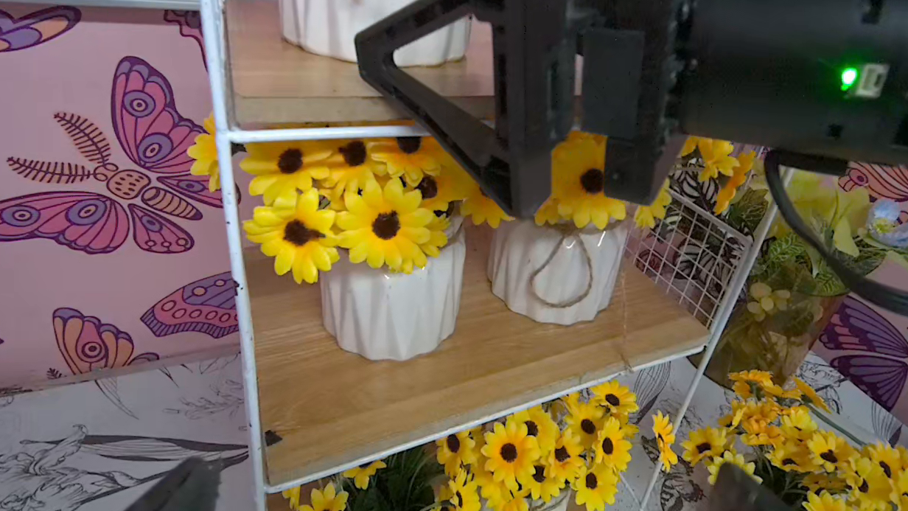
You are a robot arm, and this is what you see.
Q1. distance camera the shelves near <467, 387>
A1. Approximately 11.3 inches.

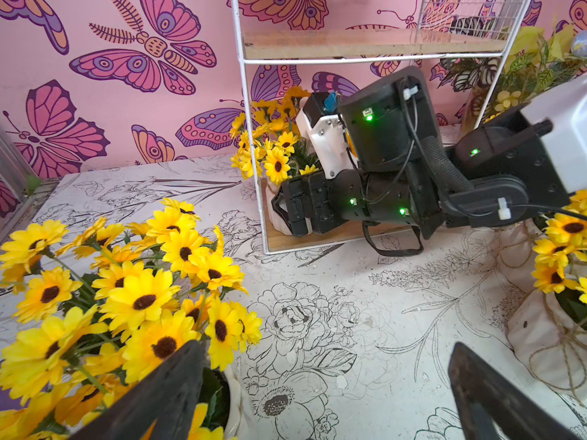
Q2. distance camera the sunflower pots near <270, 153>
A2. Approximately 12.7 inches.

